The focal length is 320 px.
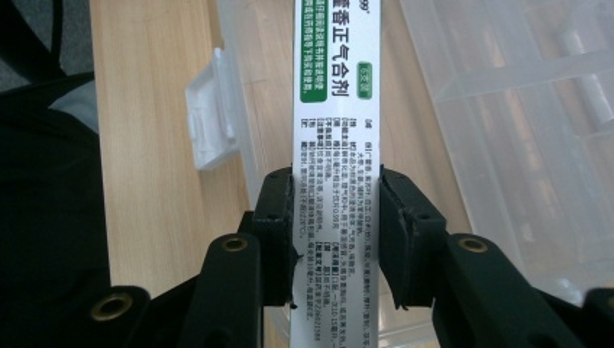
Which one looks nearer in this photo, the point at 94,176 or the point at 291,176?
the point at 291,176

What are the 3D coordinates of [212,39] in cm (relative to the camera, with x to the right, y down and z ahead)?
(-9.4, -13.4, 31.4)

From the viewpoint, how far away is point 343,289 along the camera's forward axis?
0.095 meters

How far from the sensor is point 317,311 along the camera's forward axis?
0.095m

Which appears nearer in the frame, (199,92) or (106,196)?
(199,92)

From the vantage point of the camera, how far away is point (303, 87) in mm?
100

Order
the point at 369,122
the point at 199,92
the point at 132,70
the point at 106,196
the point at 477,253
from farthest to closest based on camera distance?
1. the point at 132,70
2. the point at 106,196
3. the point at 199,92
4. the point at 369,122
5. the point at 477,253

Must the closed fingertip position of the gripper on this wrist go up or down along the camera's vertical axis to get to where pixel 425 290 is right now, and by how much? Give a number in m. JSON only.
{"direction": "down", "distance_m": 0.022}

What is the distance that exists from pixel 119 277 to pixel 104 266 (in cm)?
4.4

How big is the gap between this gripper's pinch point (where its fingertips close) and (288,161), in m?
0.177

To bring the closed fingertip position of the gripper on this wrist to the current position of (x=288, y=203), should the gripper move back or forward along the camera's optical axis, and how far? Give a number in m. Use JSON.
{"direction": "back", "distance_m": 0.025}

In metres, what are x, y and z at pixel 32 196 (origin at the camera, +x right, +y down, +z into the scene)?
(-0.256, 0.021, 0.292)

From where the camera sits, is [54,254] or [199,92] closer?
[199,92]

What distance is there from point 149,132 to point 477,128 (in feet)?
1.009

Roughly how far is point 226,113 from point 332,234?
12.3cm

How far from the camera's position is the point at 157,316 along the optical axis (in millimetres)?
62

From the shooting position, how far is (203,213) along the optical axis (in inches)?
10.77

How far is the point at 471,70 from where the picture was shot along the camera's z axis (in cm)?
31.4

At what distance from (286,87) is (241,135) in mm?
129

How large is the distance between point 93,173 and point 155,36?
152 mm

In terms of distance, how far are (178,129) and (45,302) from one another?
18.9 cm

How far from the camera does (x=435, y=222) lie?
7.3 centimetres

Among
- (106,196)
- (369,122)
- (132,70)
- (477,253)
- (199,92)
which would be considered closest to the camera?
(477,253)

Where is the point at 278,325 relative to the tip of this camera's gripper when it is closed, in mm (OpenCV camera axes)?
(-31, 116, 142)

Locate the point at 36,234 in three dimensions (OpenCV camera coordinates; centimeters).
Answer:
(-24.4, 5.5, 28.3)

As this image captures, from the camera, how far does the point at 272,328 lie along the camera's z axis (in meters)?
0.255

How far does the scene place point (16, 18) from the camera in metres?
0.415
